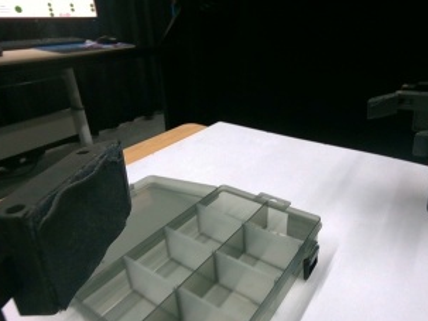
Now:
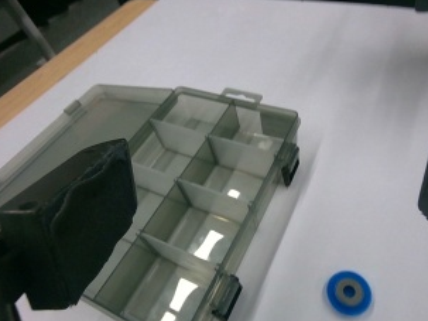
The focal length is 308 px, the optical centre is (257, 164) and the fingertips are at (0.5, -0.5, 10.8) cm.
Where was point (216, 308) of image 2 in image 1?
out of view
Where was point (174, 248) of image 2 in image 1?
[206, 303]
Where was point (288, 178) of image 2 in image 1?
[308, 270]
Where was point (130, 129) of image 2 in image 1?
[173, 213]
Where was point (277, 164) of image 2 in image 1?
[300, 254]
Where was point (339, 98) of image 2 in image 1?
[352, 218]
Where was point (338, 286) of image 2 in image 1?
out of view
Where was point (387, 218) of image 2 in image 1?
out of view
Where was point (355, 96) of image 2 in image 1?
[365, 219]
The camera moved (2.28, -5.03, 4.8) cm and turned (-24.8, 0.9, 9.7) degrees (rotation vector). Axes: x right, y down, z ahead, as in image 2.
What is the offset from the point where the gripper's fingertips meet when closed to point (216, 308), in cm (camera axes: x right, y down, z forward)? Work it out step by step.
Same point in image 1: out of view, so can't triangulate
Depth by eye: about 18.9 cm
Right of the camera = (x - centre x) * depth / focal length = (216 - 257) * 18.9 / 308 = -2.5 cm
Down from the camera = (y - centre y) * depth / focal length = (308 - 164) * 18.9 / 308 = 8.8 cm
Offset = (right, down, depth) - fingertips = (-2.5, 8.8, 18.9) - (0.5, -0.5, 10.8) = (-3.0, 9.3, 8.1) cm
Between the fingers? no
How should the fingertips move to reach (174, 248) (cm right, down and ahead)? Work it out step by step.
Same point in image 1: (206, 303)
Lens distortion: small
With the camera's turn undone = (206, 303) rotated by (24.8, -0.9, -9.7) degrees = (217, 168)
Disparity in y = 168 - 248 = -80 px
Pixels from centre = 168 - 164 = 4 px
Depth = (focal length * move down - pixels from centre * move ahead) / disparity = (308 * (-5.03) - 4 * 4.8) / (-80) = (-1549.24 - 19.2) / (-80) = -1568.44 / (-80) = 19.6 cm
Right of the camera = (x - centre x) * depth / focal length = (174 - 257) * 19.6 / 308 = -5.3 cm
Down from the camera = (y - centre y) * depth / focal length = (248 - 164) * 19.6 / 308 = 5.3 cm
Offset = (right, down, depth) - fingertips = (-5.3, 5.3, 19.6) - (0.5, -0.5, 10.8) = (-5.8, 5.8, 8.8) cm
Between the fingers? no
